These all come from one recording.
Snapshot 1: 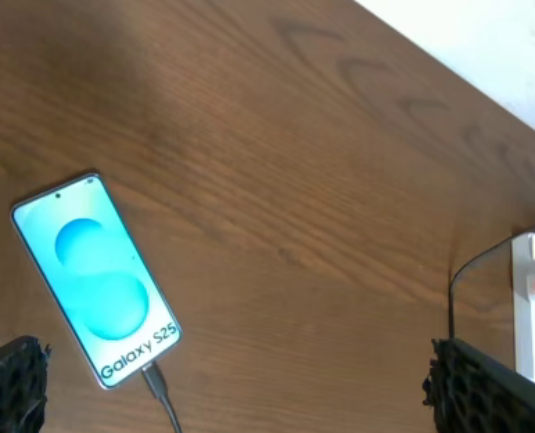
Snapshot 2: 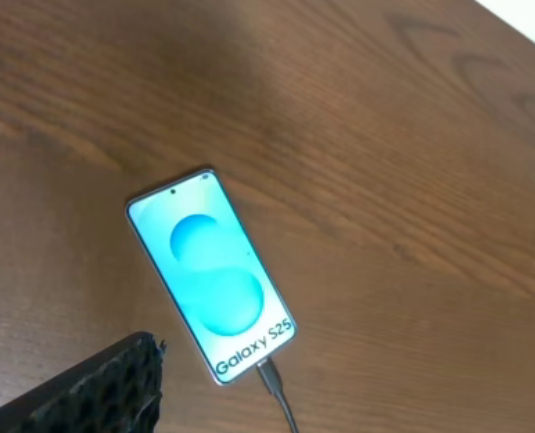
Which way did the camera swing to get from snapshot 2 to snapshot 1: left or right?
Right.
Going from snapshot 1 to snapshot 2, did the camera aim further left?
Yes.
